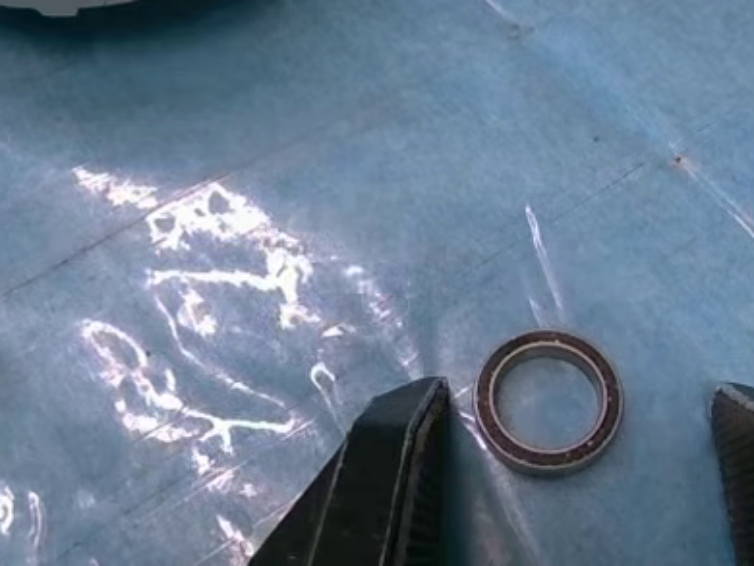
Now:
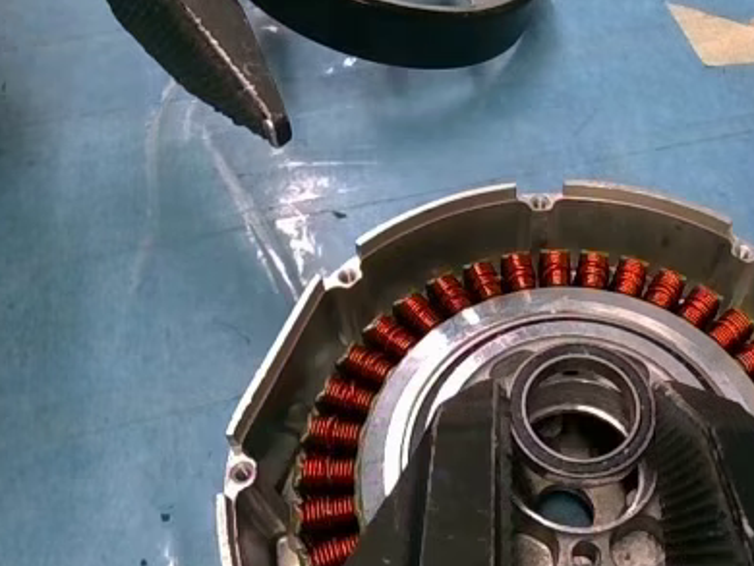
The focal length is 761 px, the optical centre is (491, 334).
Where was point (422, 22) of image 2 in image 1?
out of view
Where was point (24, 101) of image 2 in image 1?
out of view
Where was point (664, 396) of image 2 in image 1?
on the gripper
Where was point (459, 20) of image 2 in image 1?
out of view
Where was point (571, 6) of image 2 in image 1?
out of view
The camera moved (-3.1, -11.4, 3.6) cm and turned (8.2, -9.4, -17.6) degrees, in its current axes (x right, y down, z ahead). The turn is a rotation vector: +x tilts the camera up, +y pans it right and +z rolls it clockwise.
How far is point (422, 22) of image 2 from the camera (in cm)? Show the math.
Match in image 1: out of view, so can't triangulate
Depth by eye: about 16.7 cm
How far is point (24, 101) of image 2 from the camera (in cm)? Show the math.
Match in image 1: out of view, so can't triangulate
Depth by eye: about 17.8 cm
